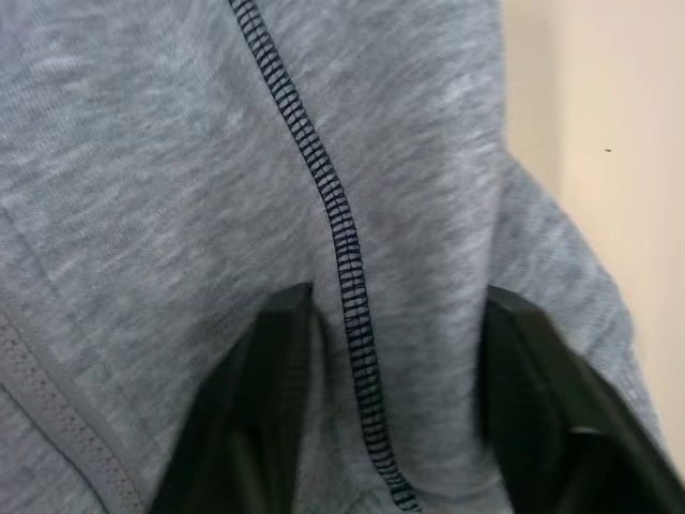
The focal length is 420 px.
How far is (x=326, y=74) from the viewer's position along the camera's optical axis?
0.302 ft

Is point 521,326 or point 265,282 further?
point 265,282

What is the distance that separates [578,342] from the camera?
0.291 feet

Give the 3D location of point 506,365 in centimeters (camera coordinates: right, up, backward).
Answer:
(2.9, -1.9, -7.2)

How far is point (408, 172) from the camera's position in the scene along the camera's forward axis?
0.273 feet

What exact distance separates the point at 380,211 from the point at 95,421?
75 millimetres

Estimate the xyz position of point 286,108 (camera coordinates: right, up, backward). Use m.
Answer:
(-0.011, 0.033, -0.095)

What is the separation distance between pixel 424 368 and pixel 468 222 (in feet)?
0.096

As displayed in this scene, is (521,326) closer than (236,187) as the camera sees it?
Yes

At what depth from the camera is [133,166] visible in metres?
0.097

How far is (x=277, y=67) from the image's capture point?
95 mm

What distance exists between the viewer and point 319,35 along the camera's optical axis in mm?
92

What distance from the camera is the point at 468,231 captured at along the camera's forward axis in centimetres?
7.9

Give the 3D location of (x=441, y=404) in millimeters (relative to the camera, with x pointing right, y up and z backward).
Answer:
(20, -28, -80)

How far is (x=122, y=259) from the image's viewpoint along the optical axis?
0.093 metres

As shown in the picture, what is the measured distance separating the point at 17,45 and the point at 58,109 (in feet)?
0.047

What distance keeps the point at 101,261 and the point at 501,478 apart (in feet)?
0.297

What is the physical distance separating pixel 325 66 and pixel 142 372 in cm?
7.7

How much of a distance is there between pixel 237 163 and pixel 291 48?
1.12 inches

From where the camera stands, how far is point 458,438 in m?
0.079
